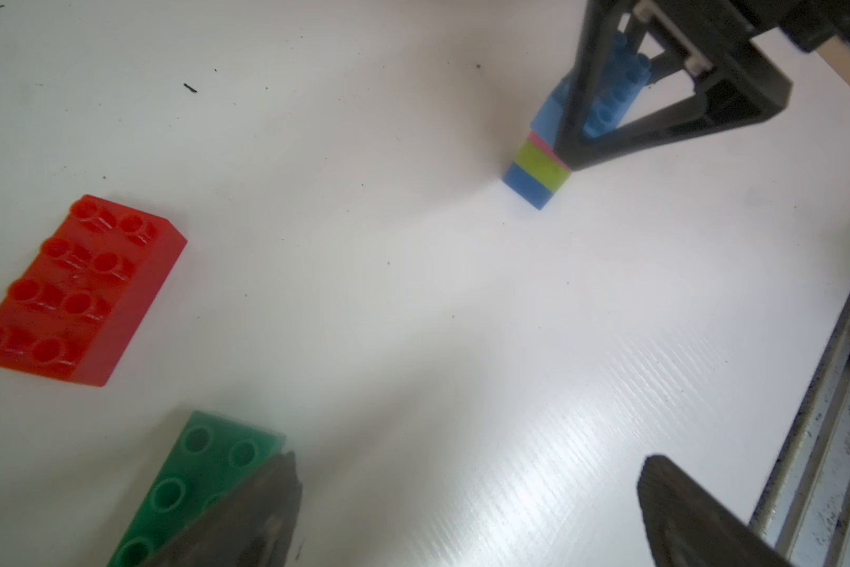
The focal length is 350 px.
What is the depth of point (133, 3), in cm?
19.4
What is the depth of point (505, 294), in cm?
20.1
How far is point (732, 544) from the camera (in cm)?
6.4
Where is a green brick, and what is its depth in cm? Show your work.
Pixel: (535, 162)
Opposite edges: (520, 150), (563, 183)
Size in pixels = sqrt((563 - 520)^2 + (183 - 150)^2) = 54 px
True size ≈ 3.1 cm
Depth = focal length * true size / size in pixels = 350 * 3.1 / 54 = 20.1 cm
